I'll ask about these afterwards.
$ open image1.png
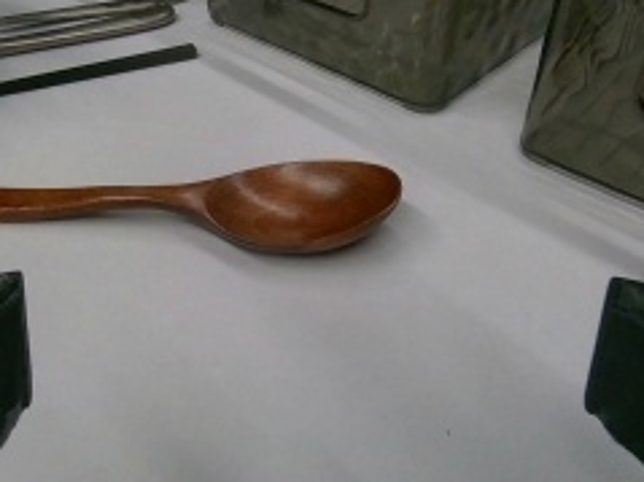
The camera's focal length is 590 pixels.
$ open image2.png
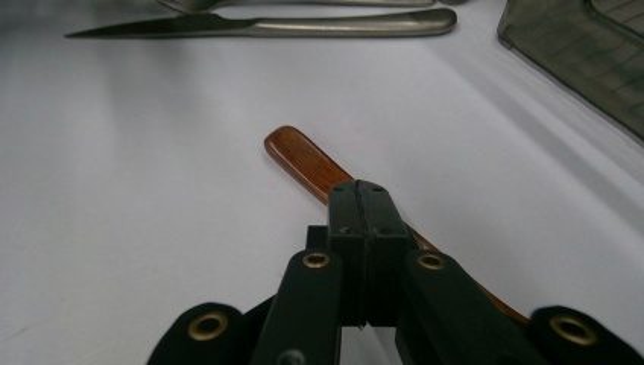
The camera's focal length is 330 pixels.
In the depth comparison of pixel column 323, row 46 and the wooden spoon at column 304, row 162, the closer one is the wooden spoon at column 304, row 162.
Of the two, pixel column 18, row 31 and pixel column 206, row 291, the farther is pixel column 18, row 31.
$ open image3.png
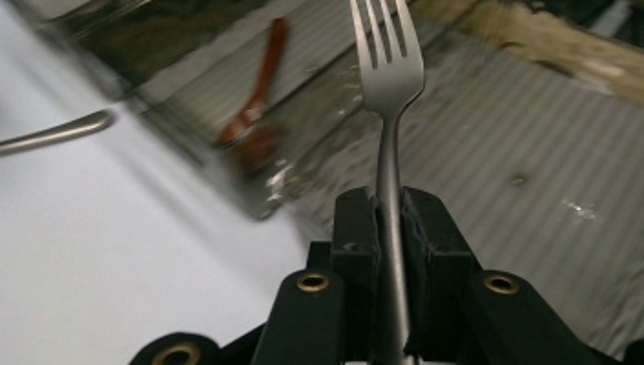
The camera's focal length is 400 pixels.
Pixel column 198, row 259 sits 0.246 meters from the camera.
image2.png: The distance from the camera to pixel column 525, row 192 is 0.120 meters.
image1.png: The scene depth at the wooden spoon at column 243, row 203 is 0.196 meters.
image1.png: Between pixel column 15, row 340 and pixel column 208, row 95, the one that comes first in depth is pixel column 15, row 340.
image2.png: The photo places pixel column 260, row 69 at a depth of 0.172 meters.
